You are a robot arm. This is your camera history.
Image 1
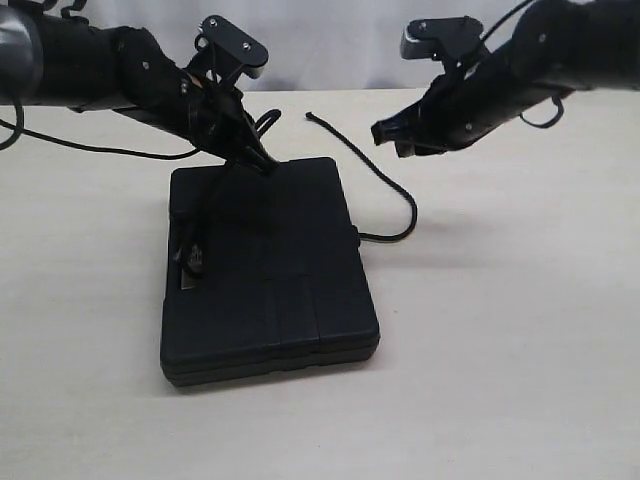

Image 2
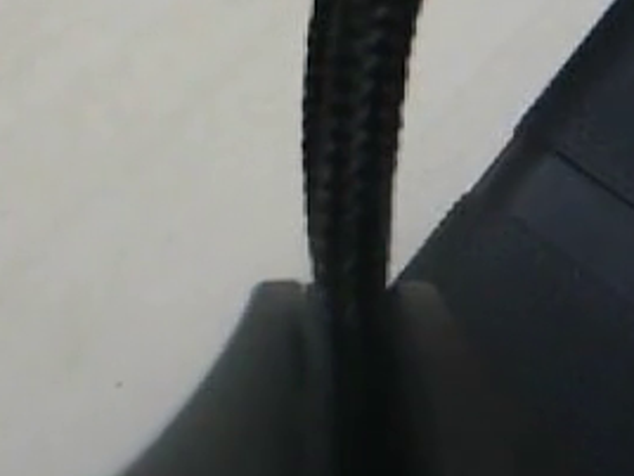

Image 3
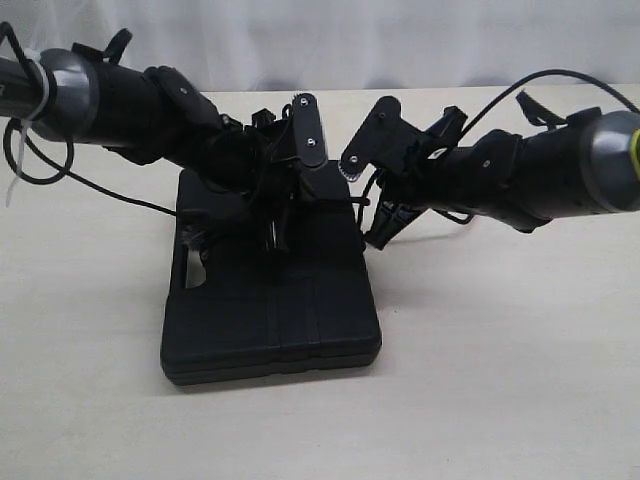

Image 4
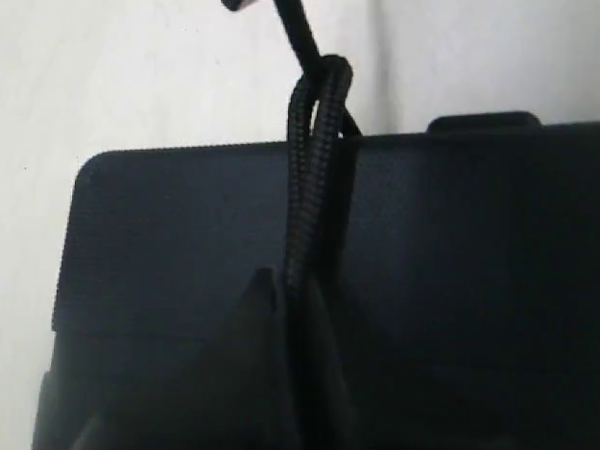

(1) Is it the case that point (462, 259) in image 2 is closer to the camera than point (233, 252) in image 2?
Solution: yes
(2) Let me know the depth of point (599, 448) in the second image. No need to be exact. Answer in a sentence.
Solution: I'd estimate 166 mm.
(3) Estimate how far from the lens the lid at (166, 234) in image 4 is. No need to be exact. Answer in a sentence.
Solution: The depth is 144 mm.
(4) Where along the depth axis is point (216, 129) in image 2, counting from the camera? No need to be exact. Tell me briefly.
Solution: 263 mm, roughly.
